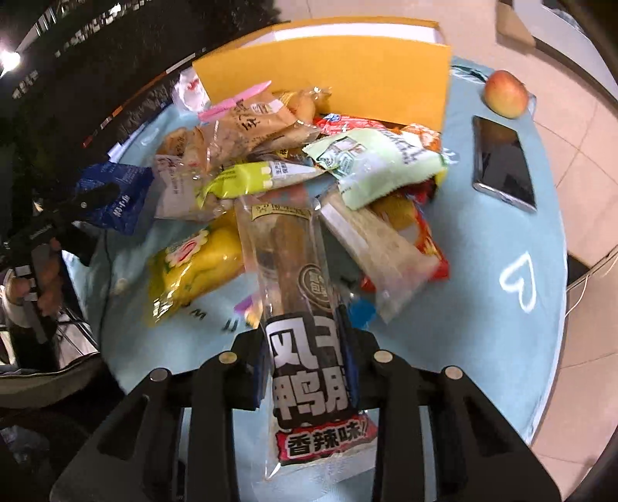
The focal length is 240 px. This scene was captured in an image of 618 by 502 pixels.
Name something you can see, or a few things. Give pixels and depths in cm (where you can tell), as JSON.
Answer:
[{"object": "dark phone", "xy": [502, 166], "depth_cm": 17.6}, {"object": "long clear duck-neck snack pack", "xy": [293, 293]}, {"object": "apple", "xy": [506, 92]}, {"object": "box", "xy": [347, 73], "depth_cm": 18.5}]

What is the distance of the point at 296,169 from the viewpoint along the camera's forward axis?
0.508 feet

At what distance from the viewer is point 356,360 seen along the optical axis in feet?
0.252

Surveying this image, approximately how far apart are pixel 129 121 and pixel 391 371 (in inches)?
21.99

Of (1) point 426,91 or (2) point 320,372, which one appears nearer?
(2) point 320,372

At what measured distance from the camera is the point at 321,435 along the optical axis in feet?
0.212

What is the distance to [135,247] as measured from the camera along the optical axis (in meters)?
0.240

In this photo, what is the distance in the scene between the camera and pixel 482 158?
186 millimetres

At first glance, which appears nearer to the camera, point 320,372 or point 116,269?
point 320,372

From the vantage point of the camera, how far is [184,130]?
12.30 inches

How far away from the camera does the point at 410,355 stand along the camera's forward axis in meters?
0.133

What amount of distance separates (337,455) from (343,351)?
0.139ft

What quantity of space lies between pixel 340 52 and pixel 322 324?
23.2 centimetres

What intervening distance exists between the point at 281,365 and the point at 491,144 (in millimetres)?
304

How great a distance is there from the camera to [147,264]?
221mm

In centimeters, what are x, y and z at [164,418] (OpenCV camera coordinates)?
(-4.2, 4.9, 4.8)

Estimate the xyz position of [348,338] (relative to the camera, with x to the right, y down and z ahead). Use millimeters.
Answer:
(16, 33, 88)

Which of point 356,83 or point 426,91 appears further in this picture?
point 356,83
